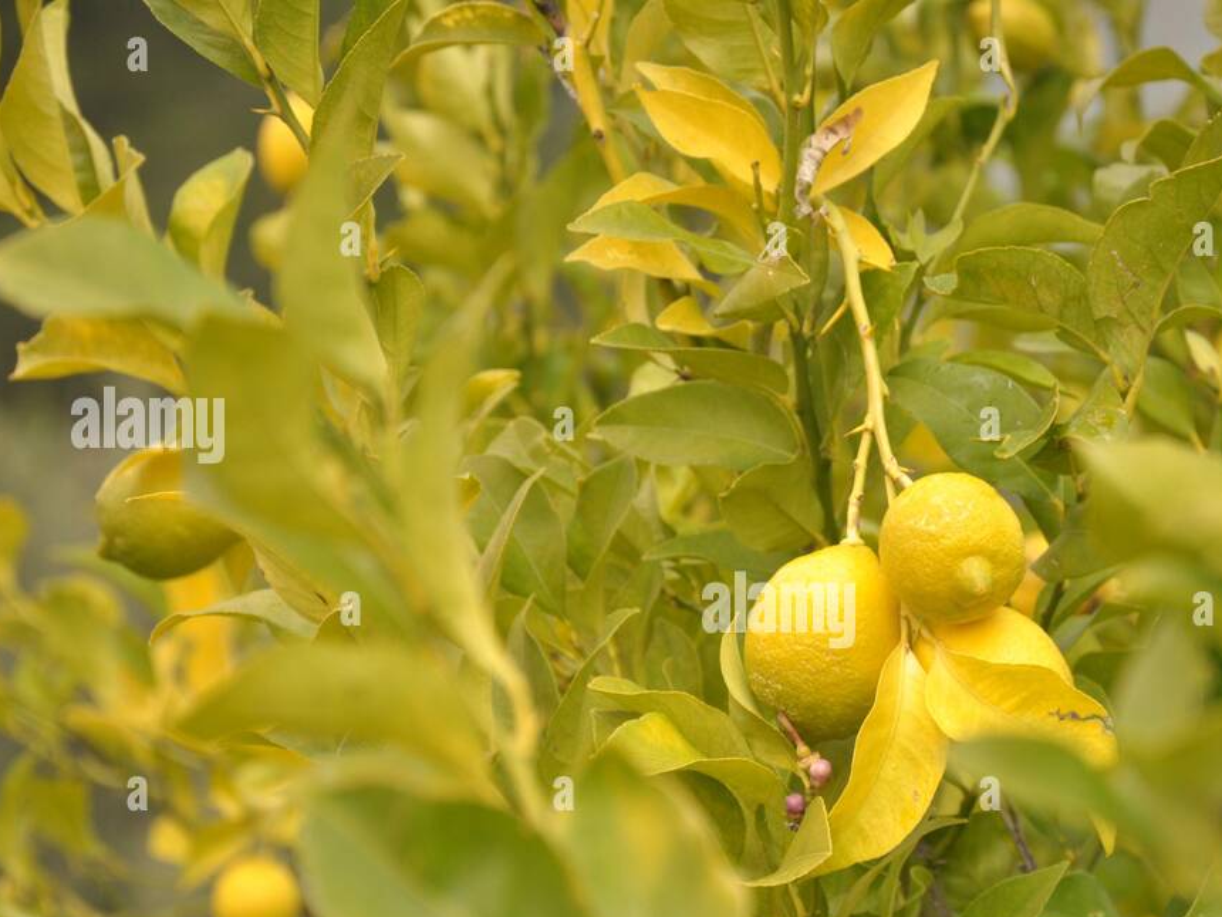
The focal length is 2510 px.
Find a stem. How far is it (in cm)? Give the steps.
Pixel: (868, 367)
Edges: (831, 204), (890, 496)
Size in the image = sqrt((890 - 831)^2 + (496 - 204)^2) = 298 px
Physical size: about 9.8 cm
Depth = focal length * physical size / size in the image = 2510 * 9.8 / 298 = 82.5 cm
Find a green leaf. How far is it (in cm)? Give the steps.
Pixel: (347, 701)
Edges: (206, 694), (476, 720)
Size in the image = sqrt((476 - 206)^2 + (720 - 694)^2) = 271 px
Physical size: about 6.3 cm
Depth = focal length * physical size / size in the image = 2510 * 6.3 / 271 = 58.4 cm
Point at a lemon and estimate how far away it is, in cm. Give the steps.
Pixel: (823, 639)
Edges: (803, 734), (846, 542)
Size in the image = sqrt((846 - 803)^2 + (734 - 542)^2) = 197 px
Physical size: about 6.3 cm
Depth = focal length * physical size / size in the image = 2510 * 6.3 / 197 = 80.3 cm
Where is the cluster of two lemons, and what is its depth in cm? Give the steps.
Pixel: (908, 572)
Edges: (749, 683), (1019, 535)
Size in the image = sqrt((1019 - 749)^2 + (683 - 535)^2) = 308 px
Physical size: about 9.8 cm
Depth = focal length * physical size / size in the image = 2510 * 9.8 / 308 = 79.9 cm
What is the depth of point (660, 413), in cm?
87.1
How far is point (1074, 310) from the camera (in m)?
0.887
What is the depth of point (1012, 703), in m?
0.782
